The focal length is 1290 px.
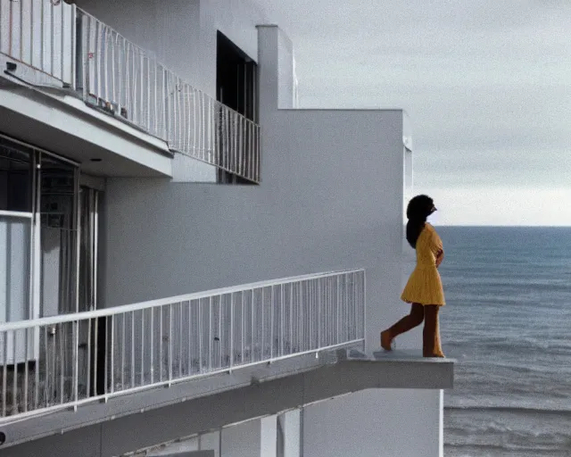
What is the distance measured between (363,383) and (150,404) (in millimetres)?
2989

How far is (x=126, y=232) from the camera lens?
18391 millimetres

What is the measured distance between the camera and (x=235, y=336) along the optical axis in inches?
711

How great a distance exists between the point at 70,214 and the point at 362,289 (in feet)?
14.6

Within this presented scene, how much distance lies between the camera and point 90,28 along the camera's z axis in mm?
14062

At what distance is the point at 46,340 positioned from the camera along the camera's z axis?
1220 centimetres

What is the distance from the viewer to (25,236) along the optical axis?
47.3 feet

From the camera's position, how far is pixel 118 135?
14.8m

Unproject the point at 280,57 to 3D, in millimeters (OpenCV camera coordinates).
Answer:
(-75, -2612, 19703)

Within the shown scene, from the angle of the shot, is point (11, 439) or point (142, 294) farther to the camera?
point (142, 294)

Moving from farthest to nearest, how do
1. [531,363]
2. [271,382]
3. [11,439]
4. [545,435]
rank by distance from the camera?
[531,363] > [545,435] > [271,382] > [11,439]

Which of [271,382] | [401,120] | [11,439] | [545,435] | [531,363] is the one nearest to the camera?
[11,439]

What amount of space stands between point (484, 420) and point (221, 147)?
3020cm

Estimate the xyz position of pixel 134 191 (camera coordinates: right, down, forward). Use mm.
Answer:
(-2143, -525, 18266)

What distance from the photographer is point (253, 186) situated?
1847cm

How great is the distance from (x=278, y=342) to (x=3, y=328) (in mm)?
5214

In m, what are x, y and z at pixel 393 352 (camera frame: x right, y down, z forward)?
(1.24, 1.41, 14.75)

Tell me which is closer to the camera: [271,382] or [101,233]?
[271,382]

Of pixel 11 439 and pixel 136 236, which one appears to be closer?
pixel 11 439

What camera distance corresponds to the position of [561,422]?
44.0 meters

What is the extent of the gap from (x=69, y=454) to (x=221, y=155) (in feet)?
23.7

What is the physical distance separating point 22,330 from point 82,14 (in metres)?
3.54

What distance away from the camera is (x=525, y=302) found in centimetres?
7781
